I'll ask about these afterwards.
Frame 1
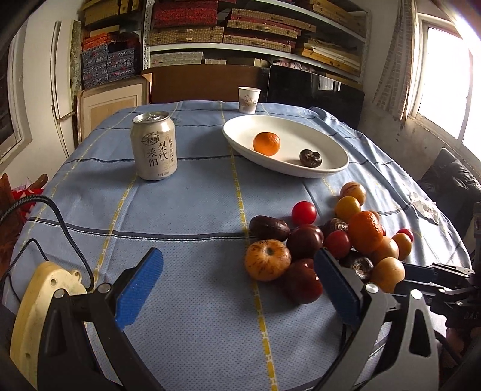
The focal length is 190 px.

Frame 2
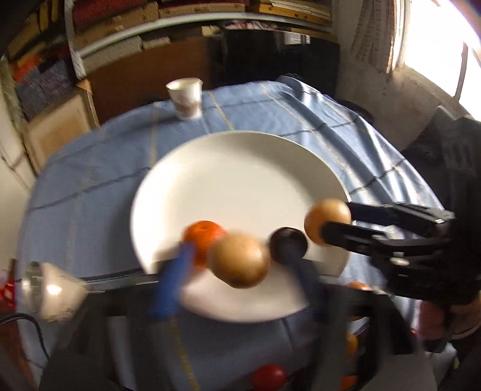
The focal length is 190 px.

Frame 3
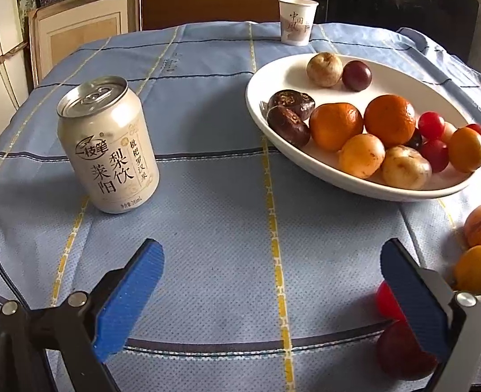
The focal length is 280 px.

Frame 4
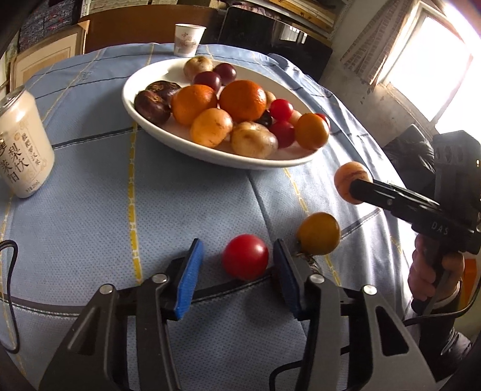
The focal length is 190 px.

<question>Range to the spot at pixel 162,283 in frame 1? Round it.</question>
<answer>roughly 0.14 m</answer>
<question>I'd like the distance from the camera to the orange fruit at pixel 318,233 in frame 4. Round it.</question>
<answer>roughly 0.13 m</answer>
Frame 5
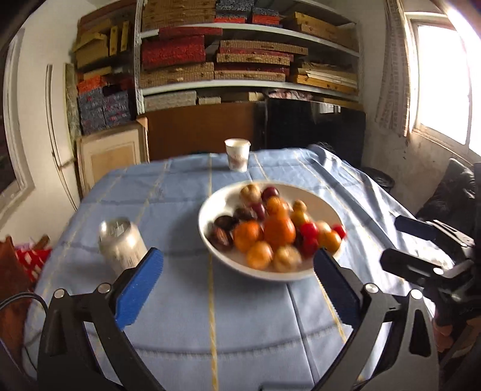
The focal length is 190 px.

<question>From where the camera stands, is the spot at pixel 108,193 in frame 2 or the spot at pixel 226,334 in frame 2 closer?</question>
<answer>the spot at pixel 226,334 in frame 2</answer>
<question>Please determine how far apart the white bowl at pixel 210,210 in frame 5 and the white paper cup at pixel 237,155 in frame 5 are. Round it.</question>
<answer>roughly 0.24 m</answer>
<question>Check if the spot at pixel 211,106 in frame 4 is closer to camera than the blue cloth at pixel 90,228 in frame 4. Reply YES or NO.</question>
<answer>NO</answer>
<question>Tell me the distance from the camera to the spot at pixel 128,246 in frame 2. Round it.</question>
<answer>roughly 0.20 m</answer>
